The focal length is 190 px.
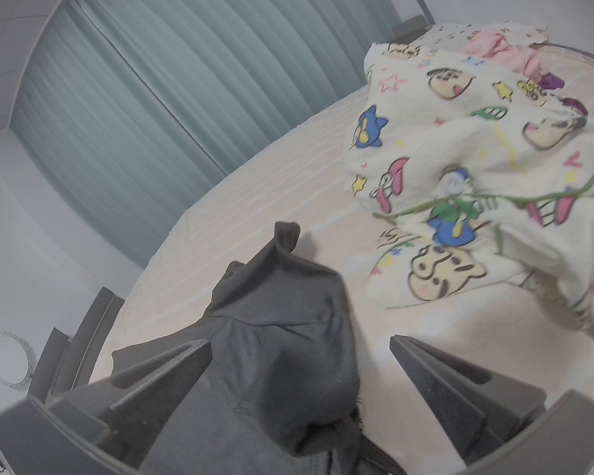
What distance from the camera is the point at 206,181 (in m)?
1.47

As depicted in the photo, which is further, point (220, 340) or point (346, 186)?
point (346, 186)

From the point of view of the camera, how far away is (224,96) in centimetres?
111.1

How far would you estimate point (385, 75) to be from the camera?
14.5cm

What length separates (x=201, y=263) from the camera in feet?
1.25

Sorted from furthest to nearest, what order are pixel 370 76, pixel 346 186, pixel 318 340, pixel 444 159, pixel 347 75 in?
pixel 347 75 > pixel 346 186 > pixel 370 76 > pixel 318 340 > pixel 444 159

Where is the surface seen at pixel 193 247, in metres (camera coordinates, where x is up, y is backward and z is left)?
(-0.025, -0.504, 0.289)

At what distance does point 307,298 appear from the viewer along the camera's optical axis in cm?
16.1

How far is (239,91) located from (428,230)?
1462mm

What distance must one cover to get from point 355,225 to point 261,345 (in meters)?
0.15

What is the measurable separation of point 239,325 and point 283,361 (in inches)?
2.79

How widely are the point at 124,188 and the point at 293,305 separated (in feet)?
6.84

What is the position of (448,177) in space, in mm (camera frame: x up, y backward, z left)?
(40, -107, -101)

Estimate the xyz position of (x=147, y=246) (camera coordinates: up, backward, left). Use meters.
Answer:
(-0.087, -1.829, 1.654)

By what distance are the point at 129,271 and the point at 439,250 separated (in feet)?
8.88

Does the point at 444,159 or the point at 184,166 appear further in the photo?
the point at 184,166

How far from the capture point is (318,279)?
0.17 m

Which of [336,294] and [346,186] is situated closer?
[336,294]

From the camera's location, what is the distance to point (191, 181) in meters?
1.45

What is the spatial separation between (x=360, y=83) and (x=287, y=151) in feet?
3.36

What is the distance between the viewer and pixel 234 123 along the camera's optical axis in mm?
1231

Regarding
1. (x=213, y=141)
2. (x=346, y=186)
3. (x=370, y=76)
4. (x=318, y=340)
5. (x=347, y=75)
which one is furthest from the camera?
(x=213, y=141)

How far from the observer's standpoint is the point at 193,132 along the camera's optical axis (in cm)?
122.7
